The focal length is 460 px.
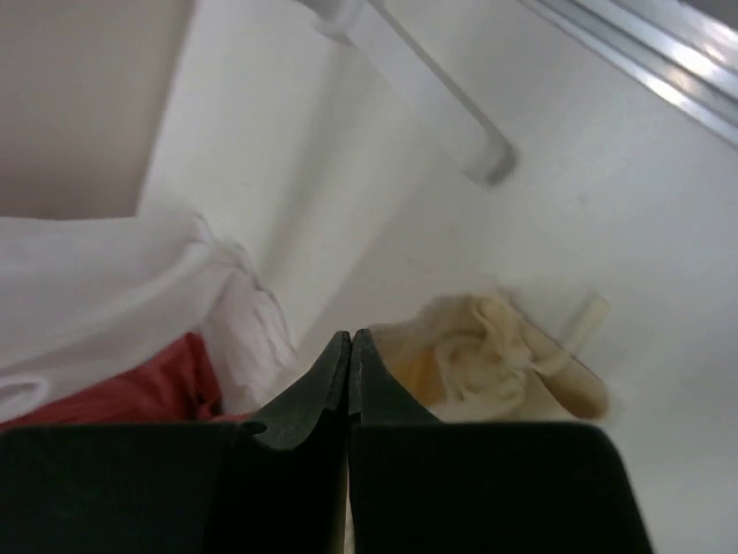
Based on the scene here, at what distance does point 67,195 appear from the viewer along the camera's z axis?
22.37 inches

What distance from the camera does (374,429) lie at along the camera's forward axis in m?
0.034

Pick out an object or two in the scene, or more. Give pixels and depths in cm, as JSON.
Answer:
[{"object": "red T-shirt", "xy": [115, 398], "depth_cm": 60.7}, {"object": "white garment", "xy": [104, 289], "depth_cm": 43.7}, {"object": "rack pole", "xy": [427, 104], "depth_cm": 31.5}]

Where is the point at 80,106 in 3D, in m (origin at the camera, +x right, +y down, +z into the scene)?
(-0.325, -0.194, 0.503)

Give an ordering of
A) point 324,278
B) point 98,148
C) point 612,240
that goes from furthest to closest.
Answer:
1. point 98,148
2. point 324,278
3. point 612,240

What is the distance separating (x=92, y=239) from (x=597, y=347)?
1.518 feet

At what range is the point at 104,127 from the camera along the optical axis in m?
0.535

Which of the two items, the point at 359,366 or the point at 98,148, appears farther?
the point at 98,148

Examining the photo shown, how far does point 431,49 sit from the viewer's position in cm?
32.5

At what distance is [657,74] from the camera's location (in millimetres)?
247

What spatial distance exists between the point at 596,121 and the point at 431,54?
0.127 meters

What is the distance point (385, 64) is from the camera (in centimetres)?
33.1

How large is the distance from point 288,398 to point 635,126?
0.849 ft

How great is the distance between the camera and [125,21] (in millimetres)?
470

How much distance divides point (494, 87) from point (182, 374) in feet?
1.600

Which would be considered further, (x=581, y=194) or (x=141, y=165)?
(x=141, y=165)

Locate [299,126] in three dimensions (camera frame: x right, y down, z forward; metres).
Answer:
(-0.066, -0.141, 0.417)

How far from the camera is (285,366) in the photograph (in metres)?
0.471
